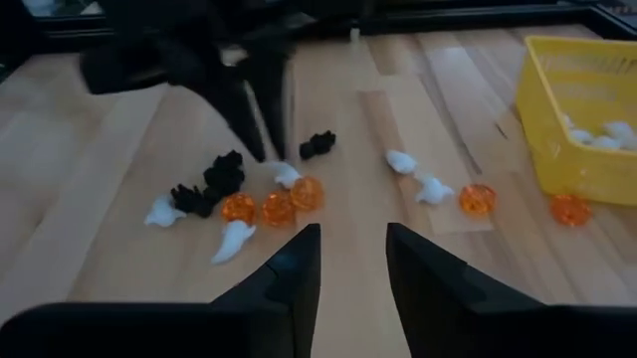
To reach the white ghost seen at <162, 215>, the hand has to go left.
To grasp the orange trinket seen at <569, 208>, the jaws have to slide right.
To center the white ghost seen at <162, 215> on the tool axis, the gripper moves 12.0 cm to the left and 4.4 cm down.
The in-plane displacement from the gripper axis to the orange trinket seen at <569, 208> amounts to 15.7 cm to the right and 3.9 cm down.
